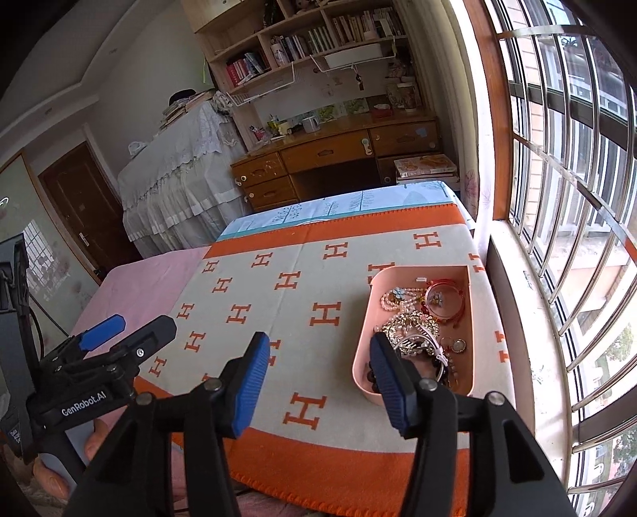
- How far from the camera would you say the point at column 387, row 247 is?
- Approximately 16.7 inches.
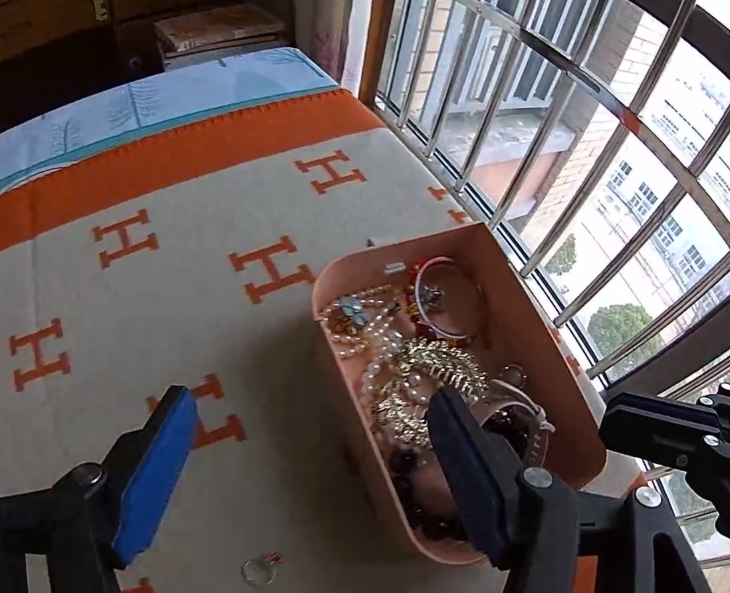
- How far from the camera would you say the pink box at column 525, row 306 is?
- Approximately 9.6 inches.
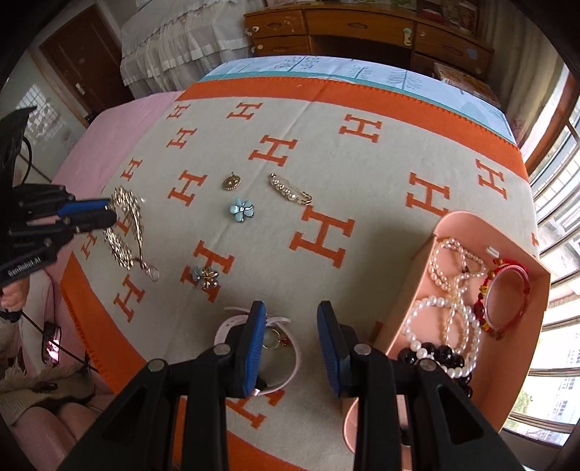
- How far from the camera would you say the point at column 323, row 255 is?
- Approximately 7.0 inches.
